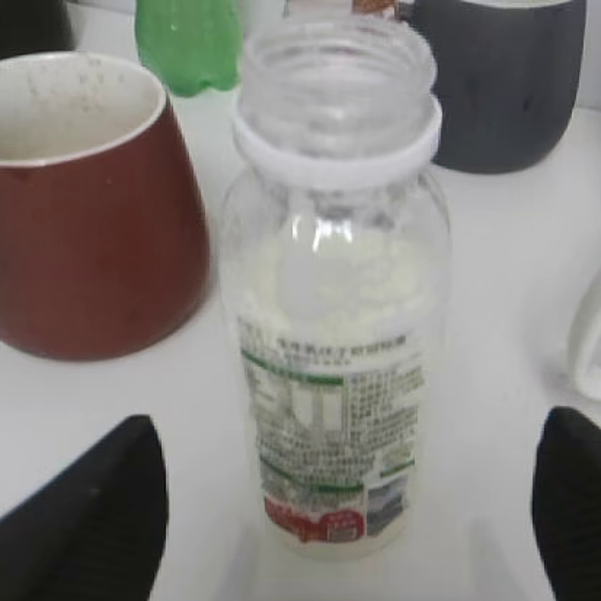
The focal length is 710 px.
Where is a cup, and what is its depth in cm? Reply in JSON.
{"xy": [63, 195], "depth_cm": 21.3}
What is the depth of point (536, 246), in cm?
31.5
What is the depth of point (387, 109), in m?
0.125
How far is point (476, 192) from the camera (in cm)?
34.6
